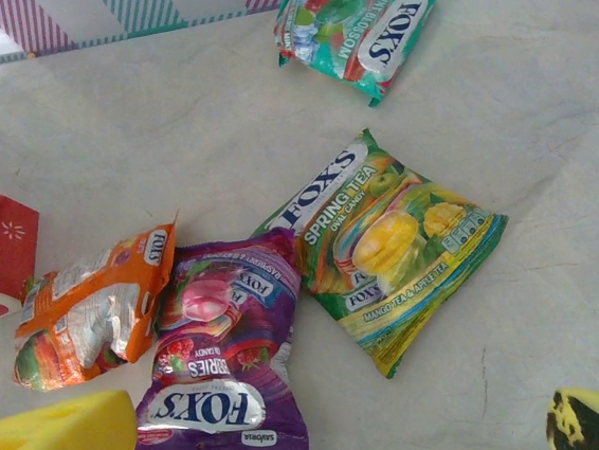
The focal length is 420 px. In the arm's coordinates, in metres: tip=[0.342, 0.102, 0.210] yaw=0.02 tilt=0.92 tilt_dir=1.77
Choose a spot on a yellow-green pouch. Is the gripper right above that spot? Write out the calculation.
Yellow-green pouch: pixel (386, 248)
Where the gripper would land: (411, 436)
Error right in the picture ≈ -0.004 m
Error up in the picture ≈ 0.117 m
Picture right, in the arm's axes = (cos(yaw), sin(yaw)) = (cos(0.02), sin(0.02)) = (1.000, 0.020)
Picture up, in the arm's axes = (-sin(yaw), cos(yaw)) = (-0.020, 1.000)
Move = error right × picture right + error up × picture up = -0.004 × (1.000, 0.020) + 0.117 × (-0.020, 1.000) = (-0.006, 0.117) m
New position = tip + move = (0.342, 0.102) + (-0.006, 0.117) = (0.336, 0.219) m
Distance to move = √((-0.006)² + 0.117²) = 0.117 m
Lined up (within 0.02 m)? 0.117 ≥ 0.02, so no
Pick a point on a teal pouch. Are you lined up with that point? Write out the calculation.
Teal pouch: pixel (355, 31)
Where the gripper would land: (411, 436)
Error right in the picture ≈ -0.016 m
Error up in the picture ≈ 0.329 m
Picture right, in the arm's axes = (cos(yaw), sin(yaw)) = (cos(0.02), sin(0.02)) = (1.000, 0.020)
Picture up, in the arm's axes = (-sin(yaw), cos(yaw)) = (-0.020, 1.000)
Move = error right × picture right + error up × picture up = -0.016 × (1.000, 0.020) + 0.329 × (-0.020, 1.000) = (-0.023, 0.329) m
New position = tip + move = (0.342, 0.102) + (-0.023, 0.329) = (0.319, 0.431) m
Distance to move = √((-0.023)² + 0.329²) = 0.330 m
Lined up (within 0.02 m)? 0.330 ≥ 0.02, so no
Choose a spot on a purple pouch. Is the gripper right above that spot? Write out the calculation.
Purple pouch: pixel (223, 370)
Where the gripper would land: (411, 436)
Error right in the picture ≈ -0.114 m
Error up in the picture ≈ 0.040 m
Picture right, in the arm's axes = (cos(yaw), sin(yaw)) = (cos(0.02), sin(0.02)) = (1.000, 0.020)
Picture up, in the arm's axes = (-sin(yaw), cos(yaw)) = (-0.020, 1.000)
Move = error right × picture right + error up × picture up = -0.114 × (1.000, 0.020) + 0.040 × (-0.020, 1.000) = (-0.115, 0.038) m
New position = tip + move = (0.342, 0.102) + (-0.115, 0.038) = (0.227, 0.140) m
Distance to move = √((-0.115)² + 0.038²) = 0.121 m
Lined up (within 0.02 m)? 0.121 ≥ 0.02, so no
